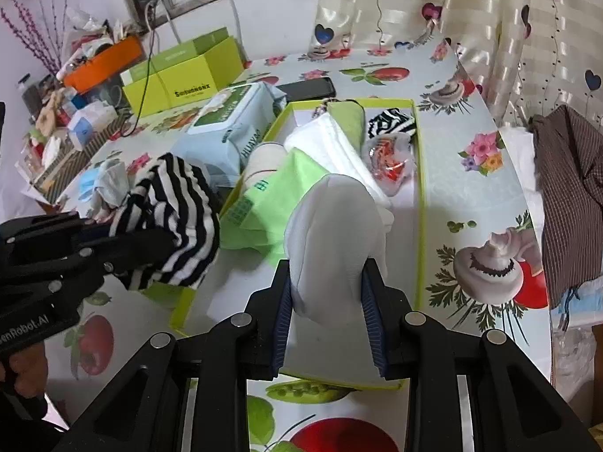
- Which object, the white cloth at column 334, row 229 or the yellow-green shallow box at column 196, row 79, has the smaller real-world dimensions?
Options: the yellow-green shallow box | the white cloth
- the white cloth
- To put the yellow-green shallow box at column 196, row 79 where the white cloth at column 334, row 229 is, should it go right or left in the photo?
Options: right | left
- right
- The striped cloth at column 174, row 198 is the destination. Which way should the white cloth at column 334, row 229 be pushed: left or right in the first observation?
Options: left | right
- left
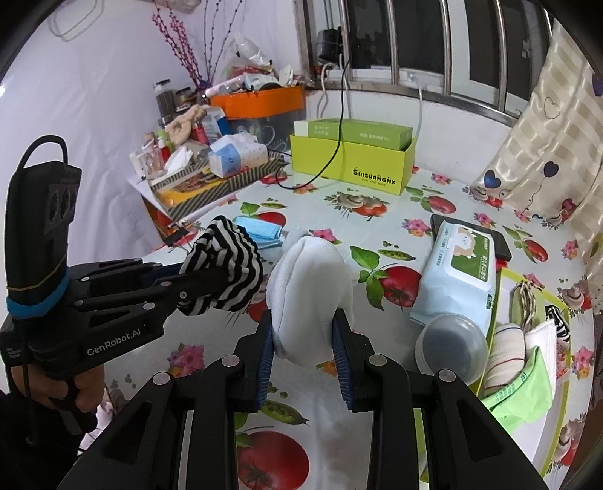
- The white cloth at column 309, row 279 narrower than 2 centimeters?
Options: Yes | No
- No
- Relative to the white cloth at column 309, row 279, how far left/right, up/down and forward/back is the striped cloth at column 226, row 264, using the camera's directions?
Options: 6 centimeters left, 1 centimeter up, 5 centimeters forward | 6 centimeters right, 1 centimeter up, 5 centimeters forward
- 6 centimeters left, 1 centimeter up, 5 centimeters forward
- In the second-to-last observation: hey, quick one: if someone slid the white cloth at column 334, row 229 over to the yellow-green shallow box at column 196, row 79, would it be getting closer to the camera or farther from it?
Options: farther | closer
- farther
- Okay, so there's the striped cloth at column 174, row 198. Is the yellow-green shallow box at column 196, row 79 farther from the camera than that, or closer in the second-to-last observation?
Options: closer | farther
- farther
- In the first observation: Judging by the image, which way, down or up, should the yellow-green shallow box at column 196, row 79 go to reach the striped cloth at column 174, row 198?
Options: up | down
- down
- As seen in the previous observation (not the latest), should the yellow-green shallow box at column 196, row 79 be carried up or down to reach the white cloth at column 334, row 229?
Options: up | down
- down
